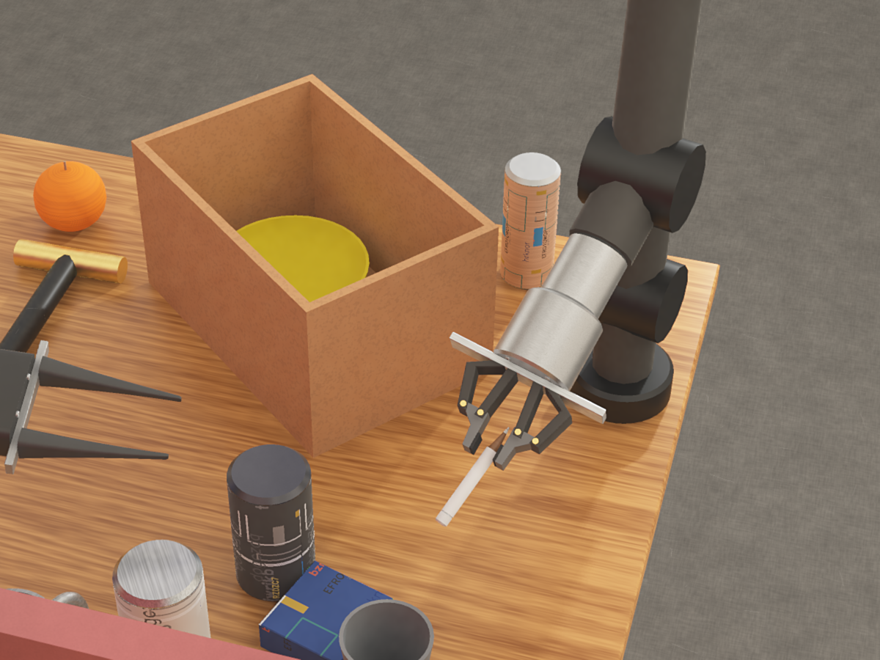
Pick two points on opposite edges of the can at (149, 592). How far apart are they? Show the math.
True size ≈ 6.4 cm
Opposite edges: (115, 596), (203, 586)
Size in pixels = sqrt((203 - 115)^2 + (596 - 586)^2) = 89 px
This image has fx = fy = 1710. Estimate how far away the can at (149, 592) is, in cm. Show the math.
Distance = focal length * true size / size in pixels = 1710 * 6.4 / 89 = 123.0 cm
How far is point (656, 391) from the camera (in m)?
1.540
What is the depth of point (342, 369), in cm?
147.4
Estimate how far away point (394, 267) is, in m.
1.451
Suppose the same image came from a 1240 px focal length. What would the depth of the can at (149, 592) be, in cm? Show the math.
Distance = focal length * true size / size in pixels = 1240 * 6.4 / 89 = 89.2 cm
